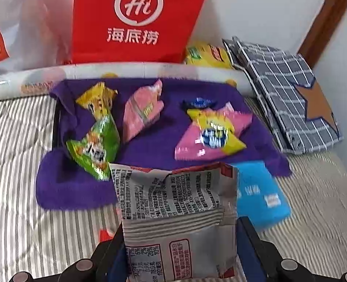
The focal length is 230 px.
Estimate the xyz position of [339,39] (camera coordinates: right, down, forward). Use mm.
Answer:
(516, -344, 519)

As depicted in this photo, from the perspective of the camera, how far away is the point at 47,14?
12.83 inches

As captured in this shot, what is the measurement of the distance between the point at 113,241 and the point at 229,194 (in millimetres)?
59

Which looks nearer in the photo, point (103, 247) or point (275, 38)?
point (103, 247)

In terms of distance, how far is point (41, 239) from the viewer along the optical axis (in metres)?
0.204

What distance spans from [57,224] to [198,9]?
0.409 m

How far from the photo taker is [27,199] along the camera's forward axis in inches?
9.07

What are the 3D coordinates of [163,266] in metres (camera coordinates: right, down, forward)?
(-0.005, 0.056, 0.090)

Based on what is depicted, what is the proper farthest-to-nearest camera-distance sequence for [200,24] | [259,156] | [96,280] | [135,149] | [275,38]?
1. [275,38]
2. [200,24]
3. [259,156]
4. [135,149]
5. [96,280]

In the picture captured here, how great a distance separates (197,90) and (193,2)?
0.570 ft

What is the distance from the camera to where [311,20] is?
0.563 metres

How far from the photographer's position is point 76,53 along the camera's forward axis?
38.1cm

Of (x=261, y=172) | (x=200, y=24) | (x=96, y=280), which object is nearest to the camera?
(x=96, y=280)

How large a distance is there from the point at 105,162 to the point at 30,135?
5.59 inches

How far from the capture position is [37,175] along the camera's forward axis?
0.731 feet

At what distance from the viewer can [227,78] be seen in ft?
1.496

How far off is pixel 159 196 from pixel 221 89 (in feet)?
1.249

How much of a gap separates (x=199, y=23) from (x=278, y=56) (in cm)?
23.6

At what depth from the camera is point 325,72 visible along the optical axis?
59.8 centimetres

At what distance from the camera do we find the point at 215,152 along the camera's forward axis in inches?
12.48

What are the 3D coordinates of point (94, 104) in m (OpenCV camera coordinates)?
(-0.113, -0.054, 0.308)

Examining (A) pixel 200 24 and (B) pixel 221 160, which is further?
(A) pixel 200 24

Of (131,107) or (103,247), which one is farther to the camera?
(131,107)
